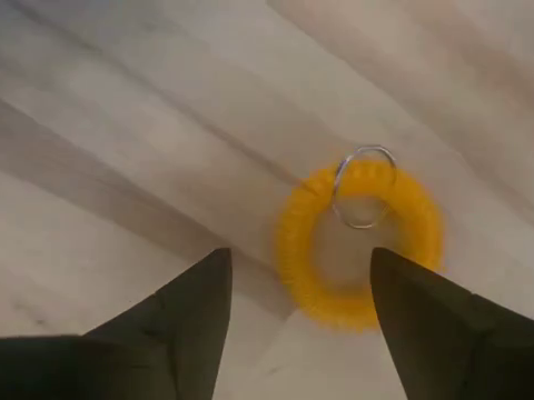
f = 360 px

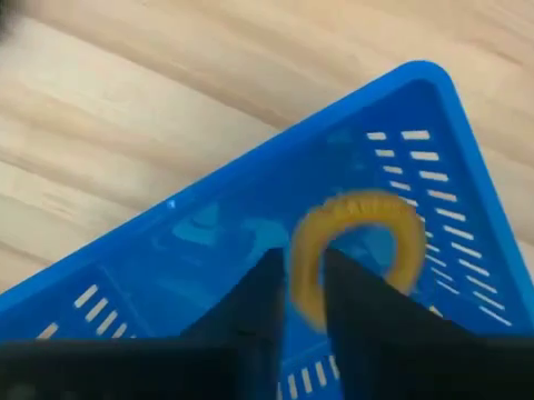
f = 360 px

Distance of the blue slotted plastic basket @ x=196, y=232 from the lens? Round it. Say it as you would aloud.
Six inches.
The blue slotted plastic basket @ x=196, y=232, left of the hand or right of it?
Left.
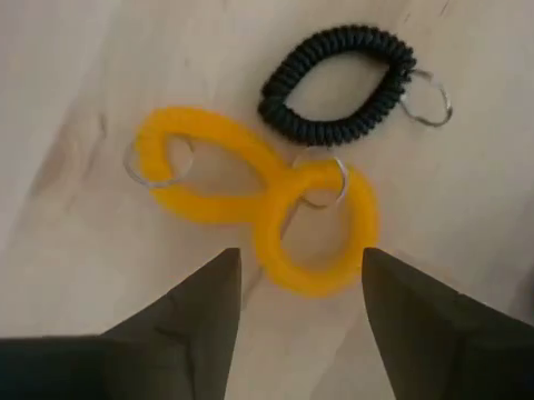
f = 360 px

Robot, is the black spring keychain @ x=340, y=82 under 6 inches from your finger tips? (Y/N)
Y.
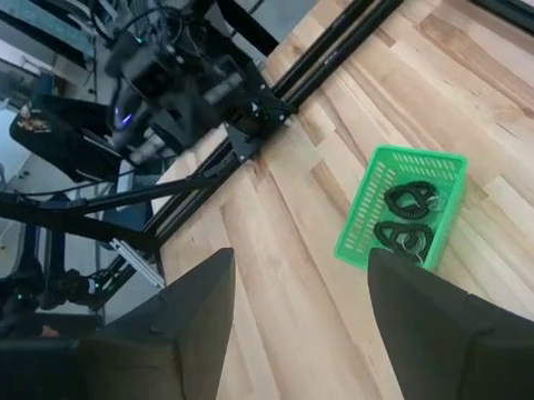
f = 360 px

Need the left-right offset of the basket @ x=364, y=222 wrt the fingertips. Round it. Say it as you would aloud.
Four inches to the right.
